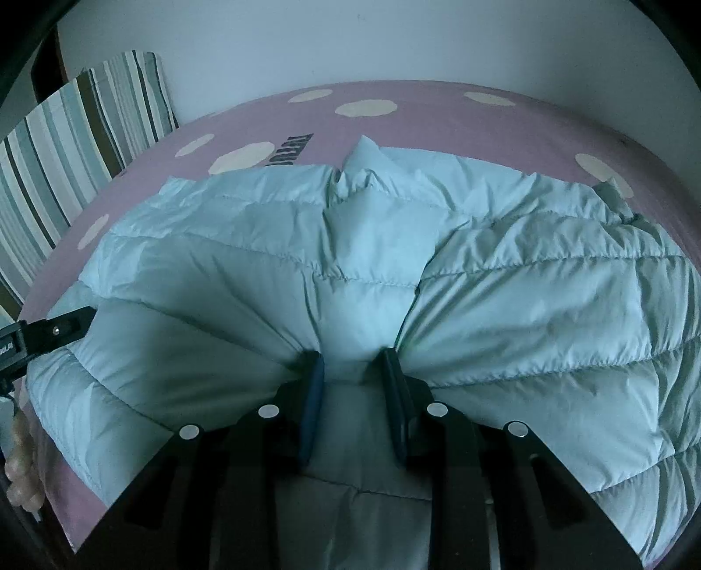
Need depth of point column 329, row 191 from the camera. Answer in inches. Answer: Approximately 6.1in
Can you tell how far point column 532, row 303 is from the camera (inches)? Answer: Approximately 3.9in
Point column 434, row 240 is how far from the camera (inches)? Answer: Approximately 4.9in
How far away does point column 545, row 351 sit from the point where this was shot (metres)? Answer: Approximately 0.090m
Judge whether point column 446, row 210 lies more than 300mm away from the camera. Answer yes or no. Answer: No
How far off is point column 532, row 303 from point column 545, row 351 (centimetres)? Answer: Approximately 2.2cm
